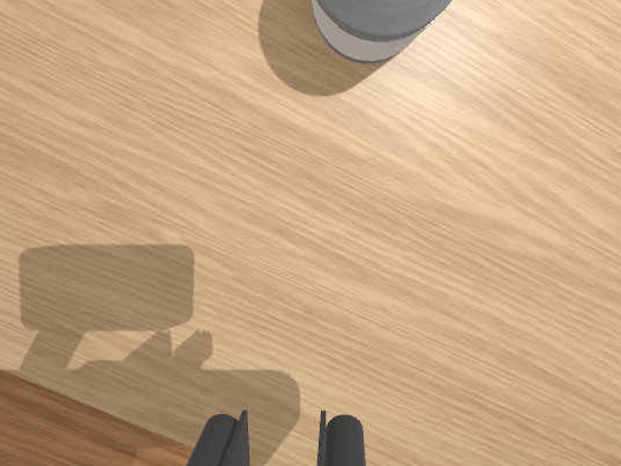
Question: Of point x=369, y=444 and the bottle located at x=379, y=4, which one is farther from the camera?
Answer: point x=369, y=444

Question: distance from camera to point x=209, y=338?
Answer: about 32.5 cm

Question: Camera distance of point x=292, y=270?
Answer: about 31.0 cm

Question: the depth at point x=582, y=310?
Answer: about 30.7 cm

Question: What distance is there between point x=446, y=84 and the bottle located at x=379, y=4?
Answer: about 12.2 cm

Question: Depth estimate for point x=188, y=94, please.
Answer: about 28.5 cm

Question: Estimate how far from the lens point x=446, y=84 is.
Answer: about 27.6 cm

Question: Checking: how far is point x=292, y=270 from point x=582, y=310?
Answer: about 20.3 cm

